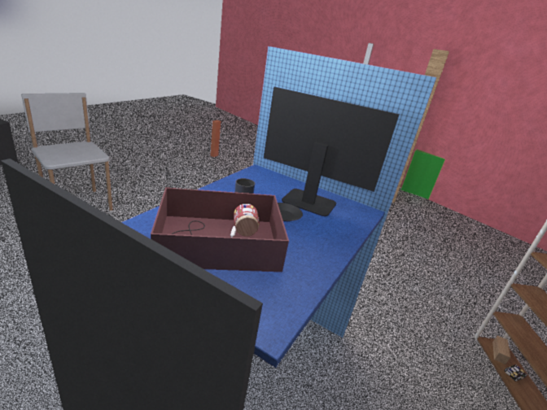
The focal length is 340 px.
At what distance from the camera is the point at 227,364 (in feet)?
1.922

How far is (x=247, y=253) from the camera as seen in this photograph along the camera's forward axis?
1016 mm

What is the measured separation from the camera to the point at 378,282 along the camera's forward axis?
2443 mm

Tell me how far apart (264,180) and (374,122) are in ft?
2.002

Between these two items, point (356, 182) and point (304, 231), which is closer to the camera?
point (304, 231)

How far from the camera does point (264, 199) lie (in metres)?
1.272

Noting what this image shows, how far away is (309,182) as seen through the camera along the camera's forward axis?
1.462 metres

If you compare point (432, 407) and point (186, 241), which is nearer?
point (186, 241)

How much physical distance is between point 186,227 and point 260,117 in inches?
30.95

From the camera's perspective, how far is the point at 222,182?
158.4cm

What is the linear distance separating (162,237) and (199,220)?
0.310 m

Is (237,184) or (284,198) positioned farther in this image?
(284,198)

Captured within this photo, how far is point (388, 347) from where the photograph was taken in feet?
6.347

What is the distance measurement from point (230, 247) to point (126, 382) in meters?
0.438

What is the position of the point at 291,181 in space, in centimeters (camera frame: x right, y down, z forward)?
(8.7, -12.2, 172.0)

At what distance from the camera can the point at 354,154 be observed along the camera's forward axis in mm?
1364

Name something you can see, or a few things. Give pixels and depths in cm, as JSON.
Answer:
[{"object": "monitor", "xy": [326, 143], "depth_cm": 139.4}, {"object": "plate", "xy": [289, 211], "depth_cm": 142.0}, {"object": "jar", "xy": [246, 220], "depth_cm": 116.9}]

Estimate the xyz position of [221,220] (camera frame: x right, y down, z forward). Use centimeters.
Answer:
(-19.8, 5.7, 128.4)
